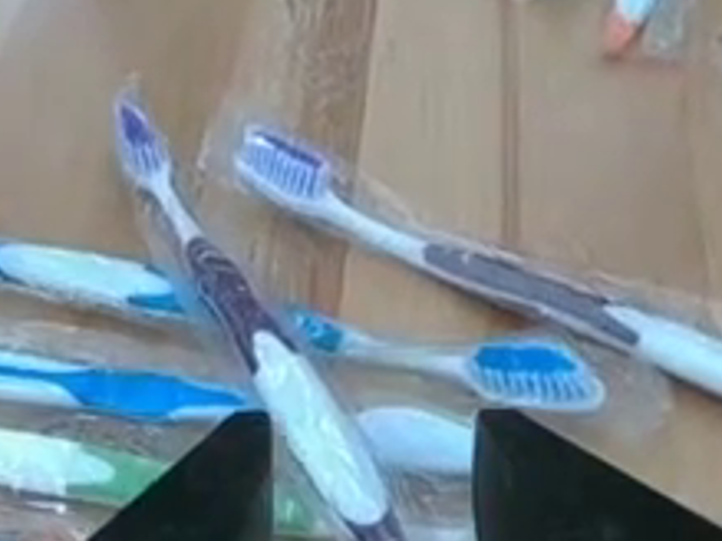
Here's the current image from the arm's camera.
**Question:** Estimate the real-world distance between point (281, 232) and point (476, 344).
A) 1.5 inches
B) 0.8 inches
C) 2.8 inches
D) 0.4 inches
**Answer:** C

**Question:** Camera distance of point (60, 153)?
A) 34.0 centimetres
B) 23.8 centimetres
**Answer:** A

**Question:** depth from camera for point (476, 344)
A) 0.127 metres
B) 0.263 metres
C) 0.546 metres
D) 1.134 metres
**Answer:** B

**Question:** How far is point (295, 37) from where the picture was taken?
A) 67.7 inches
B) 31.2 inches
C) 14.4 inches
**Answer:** C

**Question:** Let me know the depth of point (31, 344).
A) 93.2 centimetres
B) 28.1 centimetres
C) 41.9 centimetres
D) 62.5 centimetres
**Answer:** B

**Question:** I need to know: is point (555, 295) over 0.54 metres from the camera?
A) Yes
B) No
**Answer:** B

